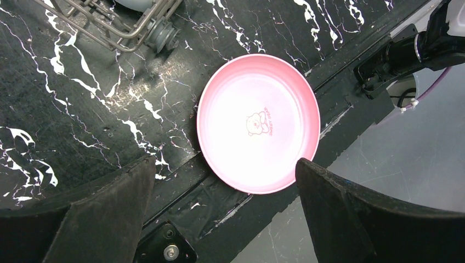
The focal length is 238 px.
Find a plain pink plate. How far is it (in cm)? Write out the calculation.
Pixel: (257, 123)
Endpoints: (258, 54), (258, 193)
Size in the image = 193 - 54 = 139 px
Physical size ≈ 19.8 cm
Distance from the camera = focal length × physical size / size in the image = 238 × 19.8 / 139 = 33.9 cm
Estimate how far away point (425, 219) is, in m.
0.052
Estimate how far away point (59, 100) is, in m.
0.275
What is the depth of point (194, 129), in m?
0.331
